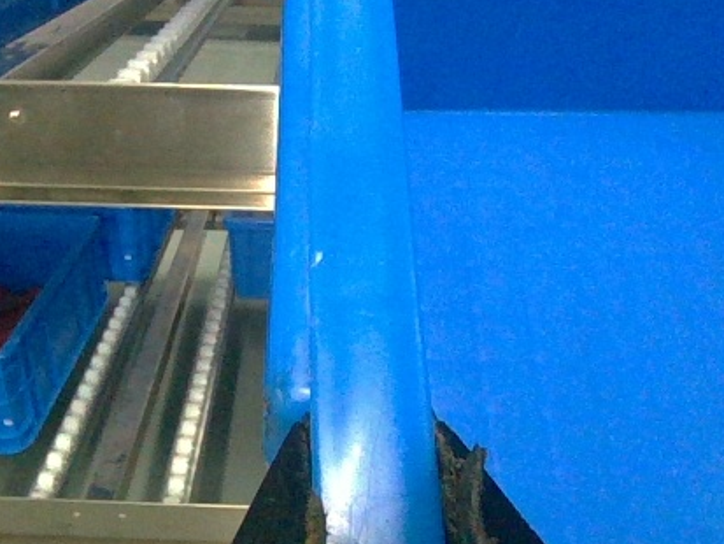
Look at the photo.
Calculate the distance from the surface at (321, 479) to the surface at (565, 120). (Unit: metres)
About 0.271 m

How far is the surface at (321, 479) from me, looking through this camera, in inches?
About 3.1 in

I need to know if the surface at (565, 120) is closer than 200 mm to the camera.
No

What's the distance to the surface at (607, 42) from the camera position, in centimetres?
About 29.5 cm

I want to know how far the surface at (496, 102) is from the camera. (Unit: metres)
About 0.315 m

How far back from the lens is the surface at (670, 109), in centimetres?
About 32.3 cm

